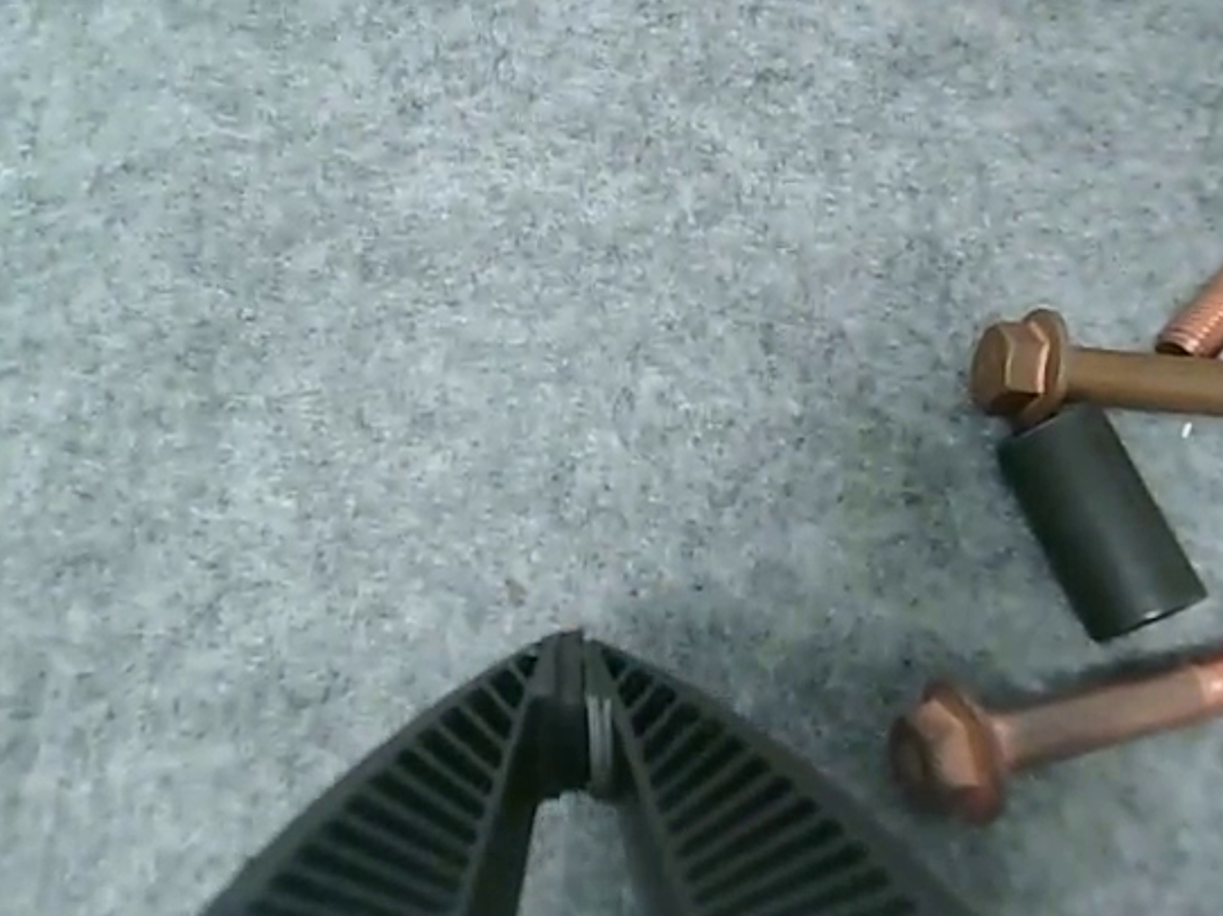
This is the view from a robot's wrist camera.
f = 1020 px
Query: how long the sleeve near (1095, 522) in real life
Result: Roughly 34 millimeters.
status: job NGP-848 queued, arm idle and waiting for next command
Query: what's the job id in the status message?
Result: the job id is NGP-848.
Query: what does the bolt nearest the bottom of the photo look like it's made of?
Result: it looks like copper-coloured metal.
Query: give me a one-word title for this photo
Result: hardware
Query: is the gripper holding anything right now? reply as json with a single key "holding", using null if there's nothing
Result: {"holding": null}
